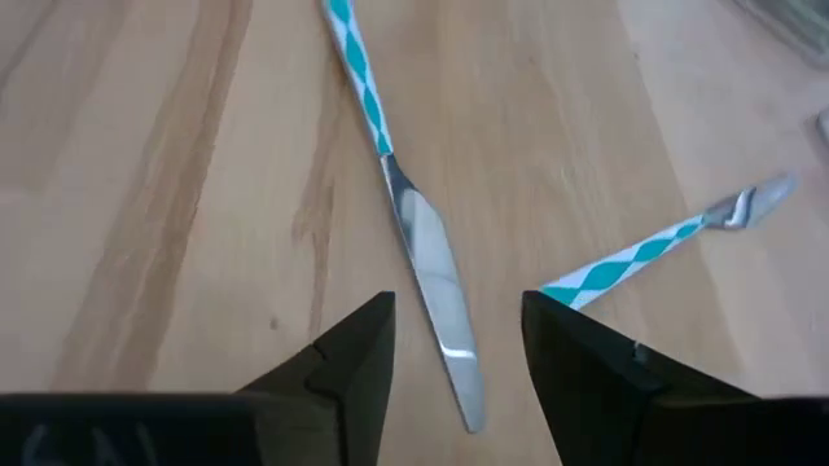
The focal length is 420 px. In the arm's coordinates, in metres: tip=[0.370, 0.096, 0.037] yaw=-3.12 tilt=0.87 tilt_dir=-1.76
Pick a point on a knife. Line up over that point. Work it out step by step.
Knife: pixel (419, 220)
Spot straight below the gripper: (415, 347)
Offset right in the picture ≈ 0.000 m
Offset up in the picture ≈ 0.050 m
Picture right, in the arm's axes = (cos(yaw), sin(yaw)) = (cos(-3.12), sin(-3.12)) = (-1.000, -0.022)
Picture up, in the arm's axes = (-sin(yaw), cos(yaw)) = (0.022, -1.000)
Move = offset right × picture right + offset up × picture up = 0.000 × (-1.000, -0.022) + 0.050 × (0.022, -1.000) = (0.001, -0.050) m
New position = tip + move = (0.370, 0.096) + (0.001, -0.050) = (0.371, 0.046) m
Distance to move = √(0.001² + (-0.050)²) = 0.050 m
Lined up to begin with (within 0.02 m)? 0.050 ≥ 0.02, so no
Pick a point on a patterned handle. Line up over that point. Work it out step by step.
Patterned handle: pixel (358, 53)
Spot straight below the gripper: (415, 347)
Offset right in the picture ≈ -0.030 m
Offset up in the picture ≈ 0.125 m
Picture right, in the arm's axes = (cos(yaw), sin(yaw)) = (cos(-3.12), sin(-3.12)) = (-1.000, -0.022)
Picture up, in the arm's axes = (-sin(yaw), cos(yaw)) = (0.022, -1.000)
Move = offset right × picture right + offset up × picture up = -0.030 × (-1.000, -0.022) + 0.125 × (0.022, -1.000) = (0.033, -0.124) m
New position = tip + move = (0.370, 0.096) + (0.033, -0.124) = (0.403, -0.028) m
Distance to move = √(0.033² + (-0.124)²) = 0.128 m
Lined up to begin with (within 0.02 m)? 0.128 ≥ 0.02, so no
